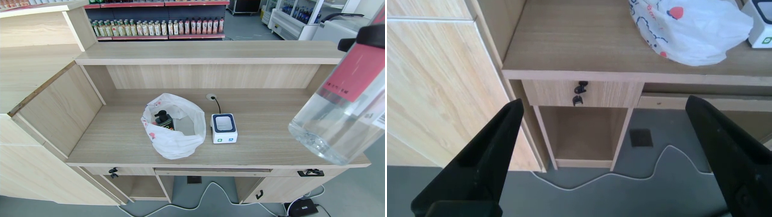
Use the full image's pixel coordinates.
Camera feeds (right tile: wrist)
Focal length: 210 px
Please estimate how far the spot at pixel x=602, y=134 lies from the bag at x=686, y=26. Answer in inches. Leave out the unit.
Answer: 25.5
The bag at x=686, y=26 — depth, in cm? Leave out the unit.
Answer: 39.9
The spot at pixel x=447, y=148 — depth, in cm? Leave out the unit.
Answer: 78.0
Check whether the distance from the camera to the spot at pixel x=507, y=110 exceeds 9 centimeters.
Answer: Yes.
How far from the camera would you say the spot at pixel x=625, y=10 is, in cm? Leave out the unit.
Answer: 58.4
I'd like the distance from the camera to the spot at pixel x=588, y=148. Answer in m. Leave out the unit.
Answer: 0.941
